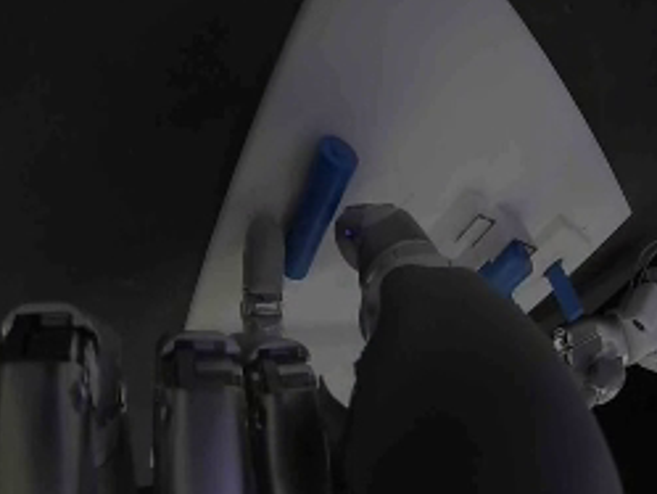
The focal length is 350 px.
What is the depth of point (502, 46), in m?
0.117
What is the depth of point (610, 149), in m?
0.203
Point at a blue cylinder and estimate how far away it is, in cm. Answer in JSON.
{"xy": [333, 165], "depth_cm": 11.6}
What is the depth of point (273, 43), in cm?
9.6
